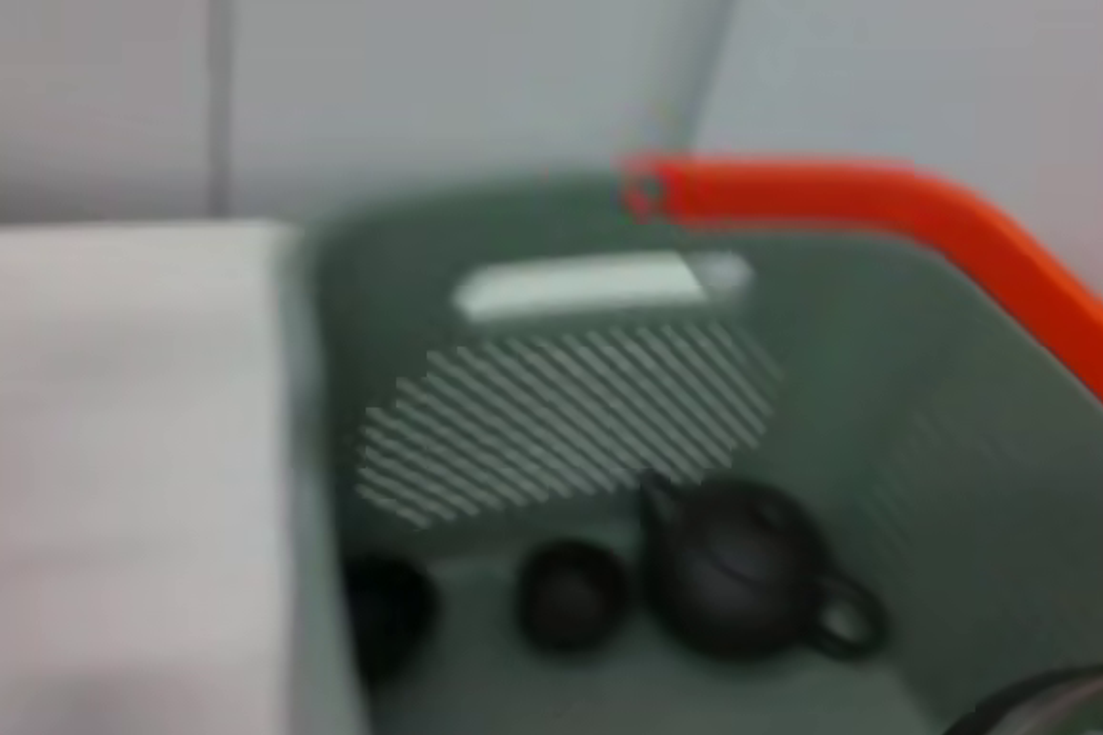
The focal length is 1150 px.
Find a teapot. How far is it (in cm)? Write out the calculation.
Location: (747, 576)
Edges: (762, 658), (765, 487)
Size in pixels = √((765 - 762)² + (658 - 487)²) = 171 px
Actual size ≈ 6.6 cm
Distance from the camera = focal length × actual size / size in pixels = 1150 × 6.6 / 171 = 44.4 cm
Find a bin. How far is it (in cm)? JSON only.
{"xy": [570, 431], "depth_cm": 45.1}
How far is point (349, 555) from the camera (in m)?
0.439
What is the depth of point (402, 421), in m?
0.408
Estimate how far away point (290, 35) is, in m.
0.592
